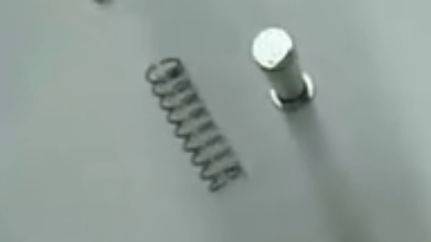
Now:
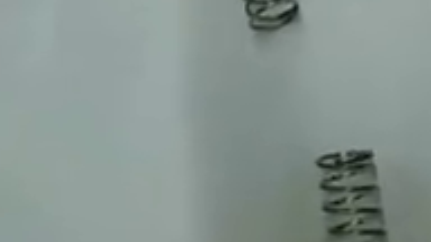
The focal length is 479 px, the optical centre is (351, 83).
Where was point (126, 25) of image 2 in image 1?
[19, 19]
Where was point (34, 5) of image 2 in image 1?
out of view
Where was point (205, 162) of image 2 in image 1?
[75, 100]
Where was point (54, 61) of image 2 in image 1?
out of view
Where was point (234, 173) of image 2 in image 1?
[94, 104]
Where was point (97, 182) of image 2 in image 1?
[10, 131]
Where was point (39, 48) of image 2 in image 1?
out of view
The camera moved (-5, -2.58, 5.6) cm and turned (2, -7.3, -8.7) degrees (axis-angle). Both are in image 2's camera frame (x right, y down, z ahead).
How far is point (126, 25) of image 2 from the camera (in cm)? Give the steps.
Same point in image 1: (19, 19)
Lens distortion: too large to triangulate
Depth by eye ≈ 14.8 cm
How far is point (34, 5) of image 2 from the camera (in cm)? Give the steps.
Same point in image 1: out of view, so can't triangulate
Depth by eye ≈ 15.3 cm
